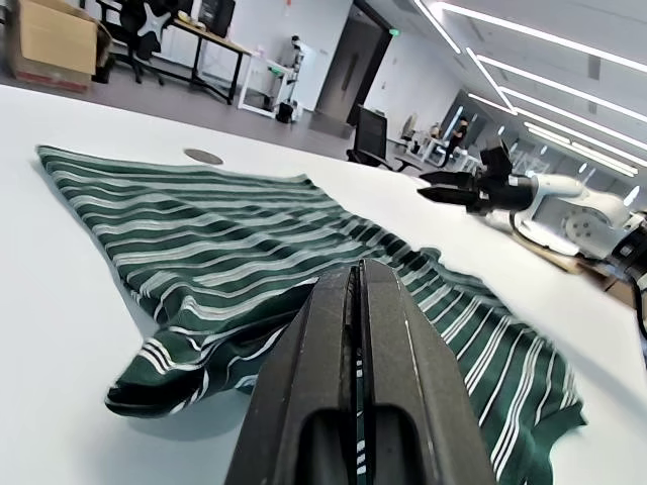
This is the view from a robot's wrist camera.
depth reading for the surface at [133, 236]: 239 mm
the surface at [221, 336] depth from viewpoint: 139 mm
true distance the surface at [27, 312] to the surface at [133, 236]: 88 mm
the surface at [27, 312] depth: 165 mm
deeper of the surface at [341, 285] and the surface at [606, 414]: The surface at [606, 414]
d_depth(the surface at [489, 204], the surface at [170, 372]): 291 mm
